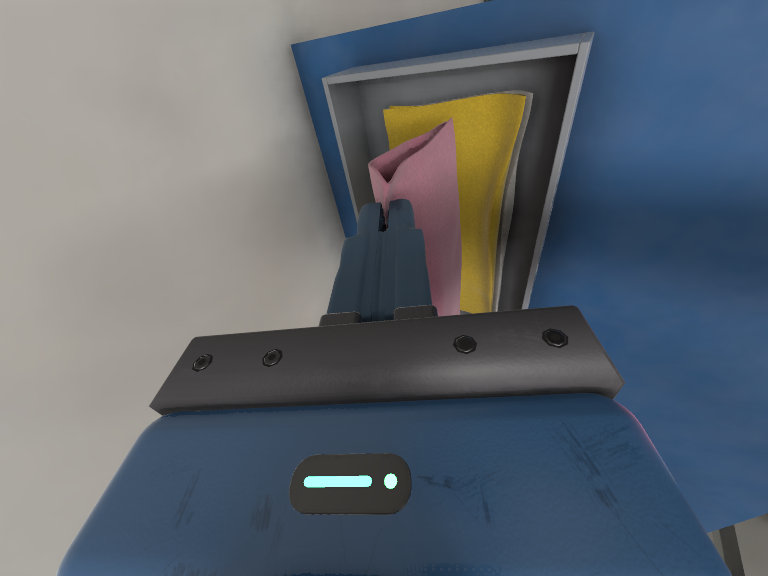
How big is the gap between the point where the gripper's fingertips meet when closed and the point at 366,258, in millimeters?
49

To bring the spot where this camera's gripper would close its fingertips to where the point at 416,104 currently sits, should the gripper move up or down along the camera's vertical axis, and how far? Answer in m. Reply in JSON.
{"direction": "up", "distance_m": 0.134}

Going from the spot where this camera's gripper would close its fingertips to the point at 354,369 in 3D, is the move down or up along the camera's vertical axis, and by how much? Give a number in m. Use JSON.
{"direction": "down", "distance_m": 0.049}

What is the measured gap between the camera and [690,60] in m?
0.177

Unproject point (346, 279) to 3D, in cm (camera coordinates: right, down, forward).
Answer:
(-1.3, -0.3, 9.9)

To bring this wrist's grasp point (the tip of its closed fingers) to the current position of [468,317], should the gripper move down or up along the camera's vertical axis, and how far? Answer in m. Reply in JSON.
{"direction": "down", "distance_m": 0.039}

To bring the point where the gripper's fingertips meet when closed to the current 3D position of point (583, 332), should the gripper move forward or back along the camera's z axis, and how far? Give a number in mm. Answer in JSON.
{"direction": "back", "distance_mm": 91}

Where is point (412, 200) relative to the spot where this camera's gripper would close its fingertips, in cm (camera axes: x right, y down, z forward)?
(1.3, -1.8, 1.6)

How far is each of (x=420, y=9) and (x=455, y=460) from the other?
2.136 ft

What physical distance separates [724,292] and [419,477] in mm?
347

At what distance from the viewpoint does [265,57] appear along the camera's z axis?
273 millimetres

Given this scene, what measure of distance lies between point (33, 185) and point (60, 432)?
167 millimetres

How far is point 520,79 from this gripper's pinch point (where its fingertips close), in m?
0.171

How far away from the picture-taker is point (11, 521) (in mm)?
194

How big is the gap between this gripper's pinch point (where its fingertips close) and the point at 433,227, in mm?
56

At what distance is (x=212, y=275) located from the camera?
275mm

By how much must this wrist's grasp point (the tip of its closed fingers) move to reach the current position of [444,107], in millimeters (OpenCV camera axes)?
(48, -121, 98)

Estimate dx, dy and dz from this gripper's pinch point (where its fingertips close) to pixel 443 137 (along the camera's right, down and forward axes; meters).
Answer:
(0.037, -0.070, 0.047)

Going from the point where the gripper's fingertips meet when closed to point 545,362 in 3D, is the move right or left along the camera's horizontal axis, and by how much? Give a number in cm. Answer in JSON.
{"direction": "right", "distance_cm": 2.8}

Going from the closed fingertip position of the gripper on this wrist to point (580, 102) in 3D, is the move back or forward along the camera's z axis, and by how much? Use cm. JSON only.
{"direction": "forward", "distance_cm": 6.3}
